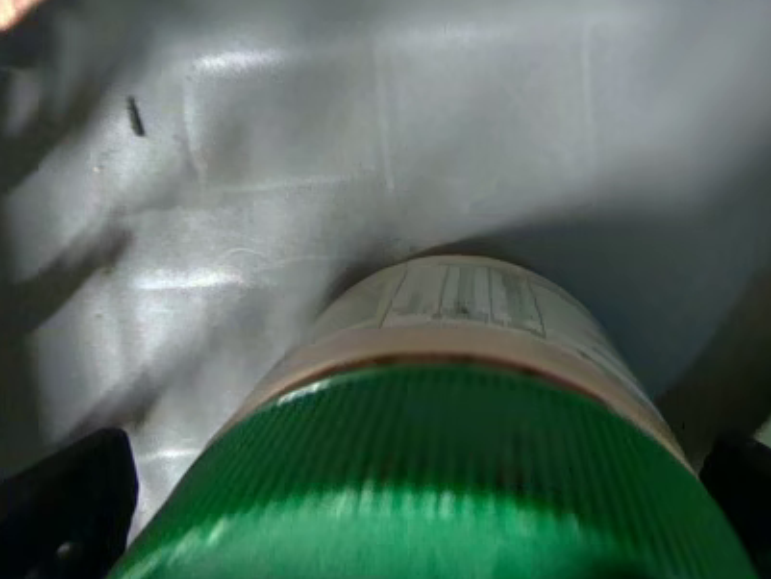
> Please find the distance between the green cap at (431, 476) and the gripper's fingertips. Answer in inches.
~1.8 in
